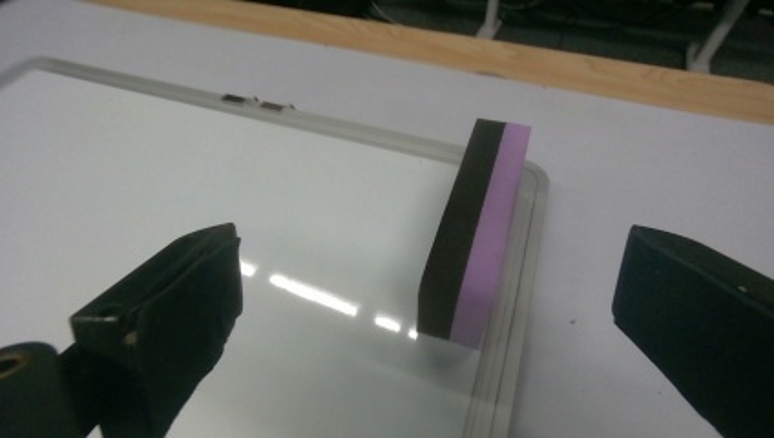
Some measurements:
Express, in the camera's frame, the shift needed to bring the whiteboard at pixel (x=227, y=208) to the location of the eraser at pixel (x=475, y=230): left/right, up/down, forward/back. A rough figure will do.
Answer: 132 millimetres to the right, 11 millimetres down, 76 millimetres back
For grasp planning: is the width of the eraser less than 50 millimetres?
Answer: yes
